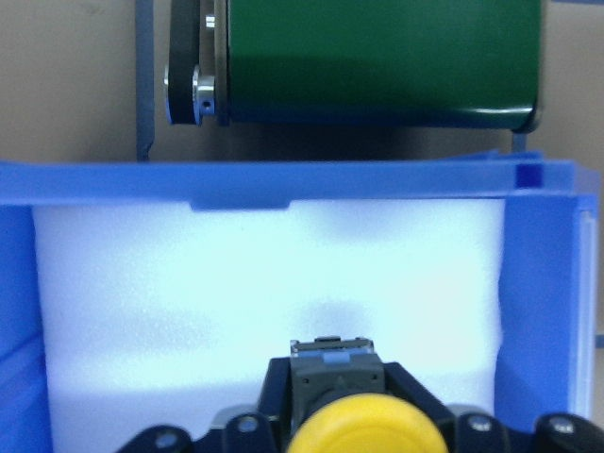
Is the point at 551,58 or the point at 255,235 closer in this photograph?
the point at 255,235

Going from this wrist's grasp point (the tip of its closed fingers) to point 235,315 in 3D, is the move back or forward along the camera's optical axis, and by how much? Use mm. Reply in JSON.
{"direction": "forward", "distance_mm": 86}

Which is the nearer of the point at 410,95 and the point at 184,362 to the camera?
the point at 410,95

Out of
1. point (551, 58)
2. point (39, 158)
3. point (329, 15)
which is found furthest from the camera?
point (551, 58)

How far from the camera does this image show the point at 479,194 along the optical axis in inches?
5.61

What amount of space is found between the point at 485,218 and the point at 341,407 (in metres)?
0.186

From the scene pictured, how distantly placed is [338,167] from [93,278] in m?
0.164

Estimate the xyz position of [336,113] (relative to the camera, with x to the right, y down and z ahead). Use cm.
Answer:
(1.5, -5.3, 20.7)

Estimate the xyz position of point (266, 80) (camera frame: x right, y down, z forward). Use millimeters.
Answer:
(-17, -66, 197)

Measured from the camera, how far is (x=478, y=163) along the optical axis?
14.1cm

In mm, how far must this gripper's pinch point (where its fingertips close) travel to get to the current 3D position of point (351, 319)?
96

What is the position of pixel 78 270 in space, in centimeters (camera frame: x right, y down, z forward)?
(-11.9, 2.3, 23.3)

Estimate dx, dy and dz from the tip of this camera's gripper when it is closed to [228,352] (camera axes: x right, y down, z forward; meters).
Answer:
(-0.054, 0.013, 0.087)

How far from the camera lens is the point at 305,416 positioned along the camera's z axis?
125 millimetres

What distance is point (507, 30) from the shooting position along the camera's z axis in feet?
0.686

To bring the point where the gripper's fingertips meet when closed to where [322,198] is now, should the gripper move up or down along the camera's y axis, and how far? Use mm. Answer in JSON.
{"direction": "up", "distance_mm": 66}

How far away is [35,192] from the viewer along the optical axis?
12.5cm

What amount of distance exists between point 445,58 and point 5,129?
0.244m

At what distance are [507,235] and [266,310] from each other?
0.149 meters

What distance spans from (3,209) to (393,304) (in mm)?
207

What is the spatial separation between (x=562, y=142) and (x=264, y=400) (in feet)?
0.897

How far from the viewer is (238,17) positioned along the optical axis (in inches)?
7.58

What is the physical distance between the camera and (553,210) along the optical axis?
0.225 metres

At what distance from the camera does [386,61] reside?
0.204 metres

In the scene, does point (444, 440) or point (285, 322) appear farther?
point (285, 322)

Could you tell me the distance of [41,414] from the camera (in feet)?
0.754

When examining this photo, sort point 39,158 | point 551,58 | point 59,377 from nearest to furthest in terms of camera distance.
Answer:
point 59,377 < point 39,158 < point 551,58
